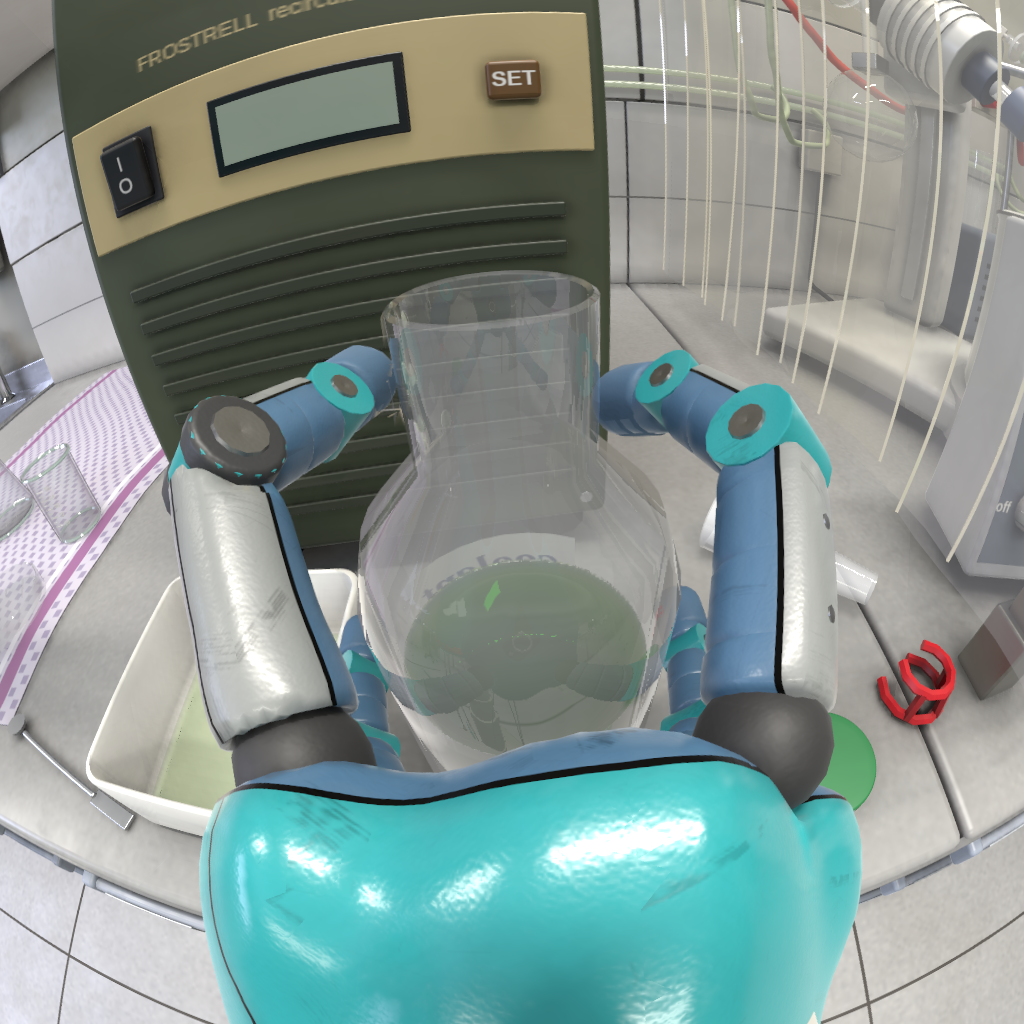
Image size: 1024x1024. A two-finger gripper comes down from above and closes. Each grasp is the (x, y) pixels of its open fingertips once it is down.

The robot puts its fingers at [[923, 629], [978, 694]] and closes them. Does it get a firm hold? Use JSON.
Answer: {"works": false, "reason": "misses"}

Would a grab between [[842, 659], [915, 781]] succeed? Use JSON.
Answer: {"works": false, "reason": "misses"}

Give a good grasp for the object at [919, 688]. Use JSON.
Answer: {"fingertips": [[882, 655], [953, 728]]}

